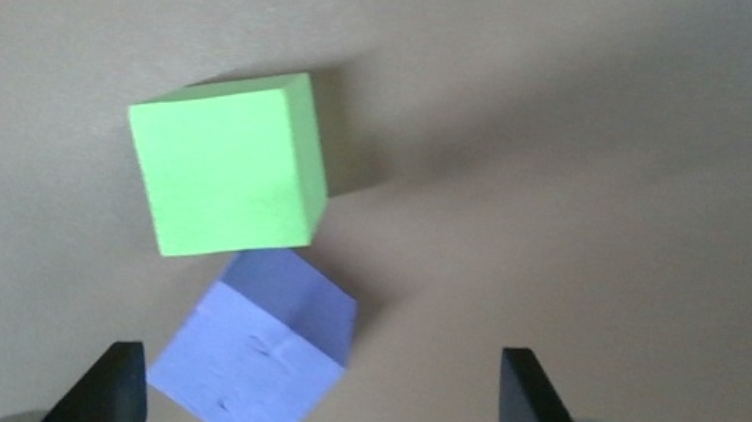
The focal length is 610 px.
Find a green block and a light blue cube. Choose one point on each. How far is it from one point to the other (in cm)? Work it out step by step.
Green block: at (229, 150), depth: about 22.2 cm
Light blue cube: at (260, 349), depth: about 23.9 cm
Gap across the image: about 8.0 cm
Depth gap = 23.9 - 22.2 = 1.7 cm
Total distance = sqrt(gap across the image^2 + depth gap^2) = sqrt(8.0^2 + 1.7^2) = 8.2 cm
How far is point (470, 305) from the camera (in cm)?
29.1
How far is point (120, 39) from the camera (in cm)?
27.4
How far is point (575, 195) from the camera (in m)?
0.274
